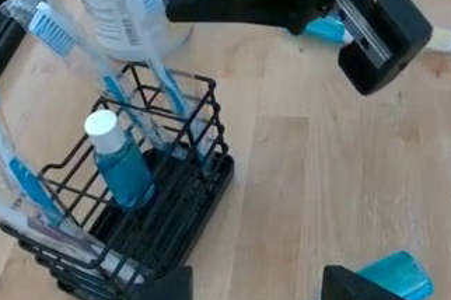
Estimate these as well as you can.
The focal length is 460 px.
- The gripper should line up with the small teal bottle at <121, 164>; which way should it move sideways? Answer in JSON.
- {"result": "left"}
- Straight-line from the fingertips, is the white cap at <105, 133> at most 10 centimetres away? Answer in JSON.
- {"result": false}
- Is 40 centimetres of forward travel enough to carry the fingertips beyond the point where they line up with the small teal bottle? Answer in JSON.
- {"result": true}
